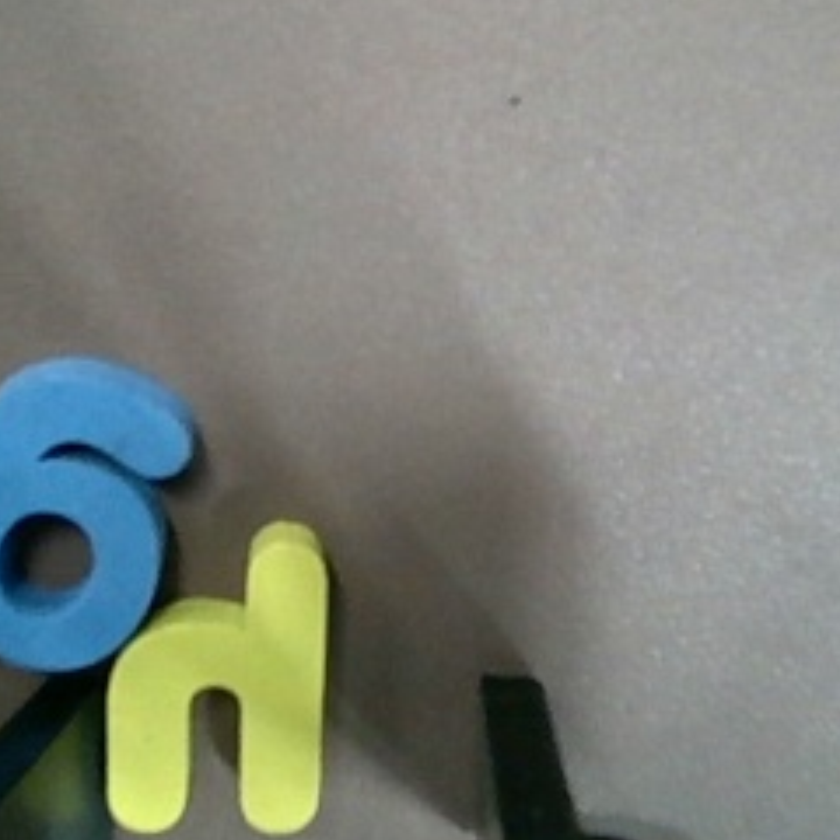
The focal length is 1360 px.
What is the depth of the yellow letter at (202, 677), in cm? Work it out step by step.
True span ~ 2.2 cm
Edges: (113, 677), (323, 677)
Span in the image = 323 - 113 = 210 px
Distance from the camera = focal length * true span / span in the image = 1360 * 2.2 / 210 = 14.2 cm
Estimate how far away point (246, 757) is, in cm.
14.1
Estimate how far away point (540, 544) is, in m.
0.149
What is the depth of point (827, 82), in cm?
14.1
